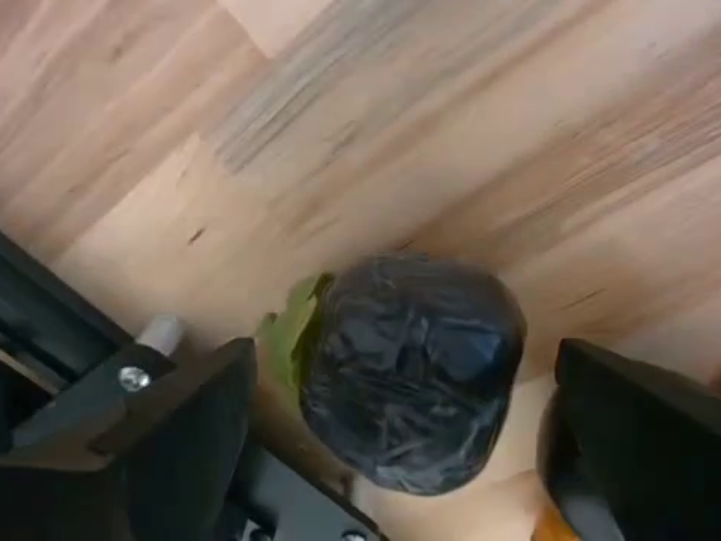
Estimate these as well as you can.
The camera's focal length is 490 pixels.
**Question:** What's the image-vertical offset of the dark purple fruit at (409, 392) from the gripper's line in the wrist camera?
**Answer:** In the wrist camera image, the vertical offset of the dark purple fruit at (409, 392) from the gripper's pointing line is 5 millimetres down.

**Question:** Depth reading at the dark purple fruit at (409, 392)?
**Answer:** The camera depth at the dark purple fruit at (409, 392) is 106 millimetres.

**Question:** How far do I shift left or right to line up with the dark purple fruit at (409, 392)?
**Answer:** The left/right gap between the gripper fingers and the dark purple fruit at (409, 392) measures 2 millimetres left.

